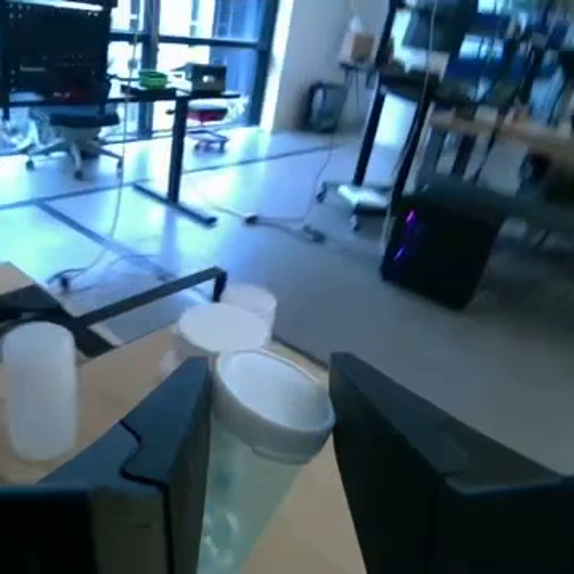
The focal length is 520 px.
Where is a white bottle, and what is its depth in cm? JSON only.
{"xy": [39, 343], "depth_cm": 23.4}
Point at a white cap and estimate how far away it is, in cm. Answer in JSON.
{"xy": [271, 401], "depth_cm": 9.4}
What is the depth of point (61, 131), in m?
3.594
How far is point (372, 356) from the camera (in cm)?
215.5
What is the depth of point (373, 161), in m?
4.407
